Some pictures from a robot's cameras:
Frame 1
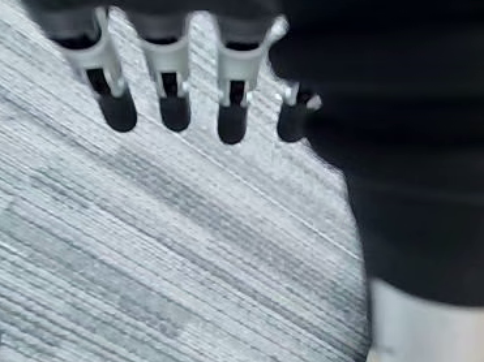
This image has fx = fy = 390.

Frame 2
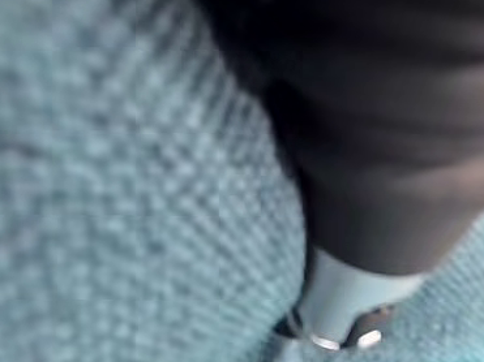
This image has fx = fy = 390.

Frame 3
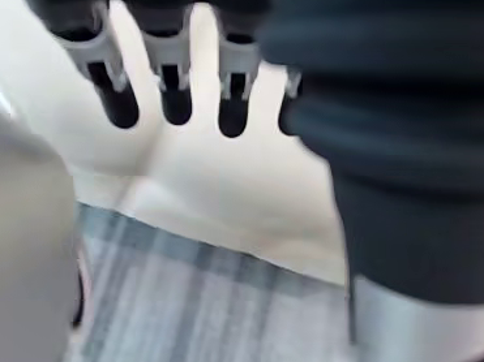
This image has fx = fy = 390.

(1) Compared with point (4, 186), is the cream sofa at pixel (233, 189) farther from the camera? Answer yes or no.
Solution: Yes
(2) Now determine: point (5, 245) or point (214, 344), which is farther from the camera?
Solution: Point (214, 344)
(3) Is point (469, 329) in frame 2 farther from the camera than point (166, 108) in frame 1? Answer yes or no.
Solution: No
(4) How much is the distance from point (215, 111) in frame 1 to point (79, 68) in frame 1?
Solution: 35.0 centimetres
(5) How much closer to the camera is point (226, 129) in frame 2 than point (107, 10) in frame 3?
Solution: 7.2 centimetres
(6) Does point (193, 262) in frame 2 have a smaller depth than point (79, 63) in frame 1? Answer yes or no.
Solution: Yes
